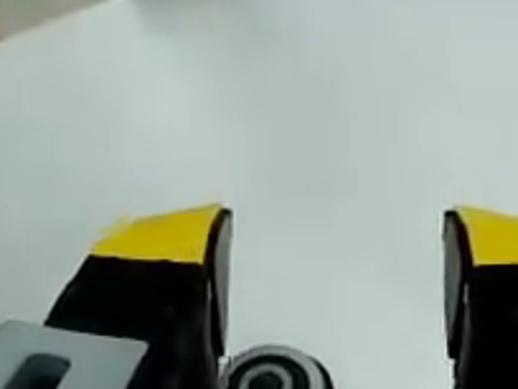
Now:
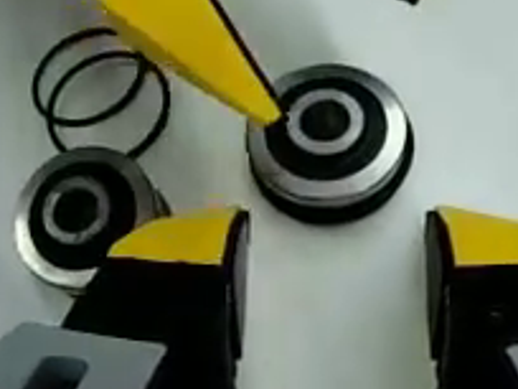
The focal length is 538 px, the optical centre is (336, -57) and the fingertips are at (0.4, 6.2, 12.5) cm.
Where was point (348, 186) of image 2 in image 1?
out of view
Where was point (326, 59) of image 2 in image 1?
[260, 341]
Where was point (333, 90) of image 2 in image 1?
[269, 364]
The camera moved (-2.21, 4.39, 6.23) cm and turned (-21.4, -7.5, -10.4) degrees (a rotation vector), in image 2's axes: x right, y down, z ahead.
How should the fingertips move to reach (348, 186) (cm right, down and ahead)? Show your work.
Match in image 1: out of view, so can't triangulate
Estimated depth: about 11.6 cm
Right of the camera: about 0.3 cm
Down from the camera: about 5.6 cm
Offset = (right, down, depth) - fingertips = (0.3, 5.6, 11.6) - (0.4, 6.2, 12.5) = (-0.1, -0.6, -0.9) cm
Between the fingers? yes
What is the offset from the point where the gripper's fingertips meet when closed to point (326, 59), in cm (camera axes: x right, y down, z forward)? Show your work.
Match in image 1: (260, 341)
Lens distortion: too large to triangulate
Estimated depth: about 16.8 cm
Right of the camera = (x - centre x) * depth / focal length = (326 - 336) * 16.8 / 538 = -0.3 cm
Down from the camera = (y - centre y) * depth / focal length = (59 - (-57)) * 16.8 / 538 = 3.6 cm
Offset = (right, down, depth) - fingertips = (-0.3, 3.6, 16.8) - (0.4, 6.2, 12.5) = (-0.7, -2.6, 4.3) cm
Between the fingers? no
